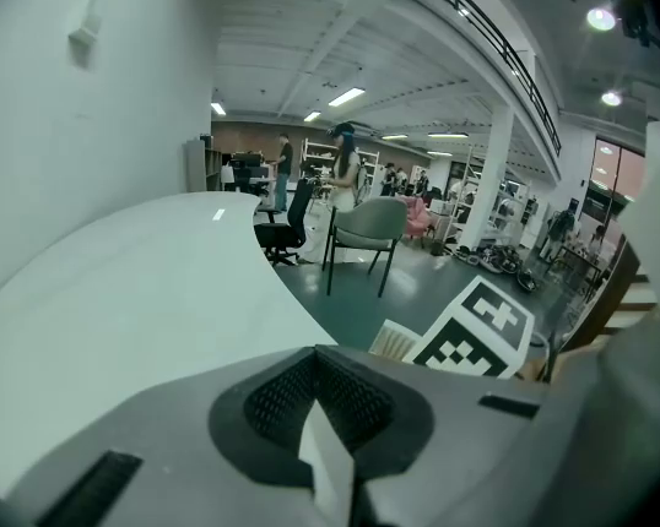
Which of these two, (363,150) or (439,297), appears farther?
(363,150)

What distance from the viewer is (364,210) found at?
41.05 inches

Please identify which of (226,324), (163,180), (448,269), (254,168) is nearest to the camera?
(226,324)

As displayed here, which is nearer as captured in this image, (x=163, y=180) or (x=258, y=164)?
(x=163, y=180)

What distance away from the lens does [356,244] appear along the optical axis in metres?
1.241

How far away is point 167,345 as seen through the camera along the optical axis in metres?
0.127

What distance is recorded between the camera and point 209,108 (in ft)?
4.430

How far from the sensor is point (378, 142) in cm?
470.1

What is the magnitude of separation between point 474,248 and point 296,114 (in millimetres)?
5706

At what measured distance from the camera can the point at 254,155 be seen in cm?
328.9

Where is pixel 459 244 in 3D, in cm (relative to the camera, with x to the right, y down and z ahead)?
(211.8, -29.1, 273.8)

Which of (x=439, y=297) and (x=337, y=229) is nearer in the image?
(x=337, y=229)

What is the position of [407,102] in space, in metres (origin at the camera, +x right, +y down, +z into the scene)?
(1.616, -3.158, 2.841)

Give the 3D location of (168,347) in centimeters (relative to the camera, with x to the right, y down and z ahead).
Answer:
(-14.4, 7.9, 12.5)

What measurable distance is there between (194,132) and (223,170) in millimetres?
581

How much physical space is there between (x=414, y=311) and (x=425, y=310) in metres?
0.121

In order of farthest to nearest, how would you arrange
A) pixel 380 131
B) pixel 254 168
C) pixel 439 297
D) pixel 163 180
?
1. pixel 380 131
2. pixel 254 168
3. pixel 439 297
4. pixel 163 180

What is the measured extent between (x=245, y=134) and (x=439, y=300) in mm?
6136

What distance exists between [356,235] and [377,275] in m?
0.739

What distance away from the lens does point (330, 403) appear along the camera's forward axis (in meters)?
0.086

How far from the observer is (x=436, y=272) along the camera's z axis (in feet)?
6.852

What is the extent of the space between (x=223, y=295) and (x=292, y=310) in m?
0.085

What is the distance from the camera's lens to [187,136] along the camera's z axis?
0.966 metres
